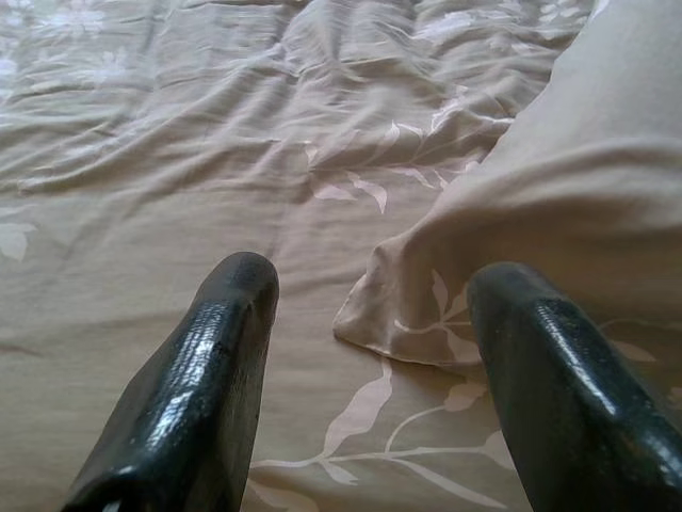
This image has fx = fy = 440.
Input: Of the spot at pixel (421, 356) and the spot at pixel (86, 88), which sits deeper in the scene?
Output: Of the spot at pixel (421, 356) and the spot at pixel (86, 88), the more distant from the viewpoint is the spot at pixel (86, 88).
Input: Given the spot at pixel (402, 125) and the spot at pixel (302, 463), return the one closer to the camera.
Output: Between the spot at pixel (402, 125) and the spot at pixel (302, 463), the one that comes first in depth is the spot at pixel (302, 463).
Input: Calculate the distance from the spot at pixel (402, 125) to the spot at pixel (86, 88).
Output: The real-world distance between the spot at pixel (402, 125) and the spot at pixel (86, 88) is approximately 322 mm.
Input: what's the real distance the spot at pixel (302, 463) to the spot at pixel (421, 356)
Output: The distance from the spot at pixel (302, 463) to the spot at pixel (421, 356) is 96 mm.
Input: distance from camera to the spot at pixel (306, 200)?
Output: The distance from the camera to the spot at pixel (306, 200) is 353 mm.
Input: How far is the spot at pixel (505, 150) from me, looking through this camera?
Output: Seen from the camera, the spot at pixel (505, 150) lies at a depth of 263 mm.
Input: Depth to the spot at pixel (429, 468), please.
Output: The scene depth at the spot at pixel (429, 468) is 250 mm.
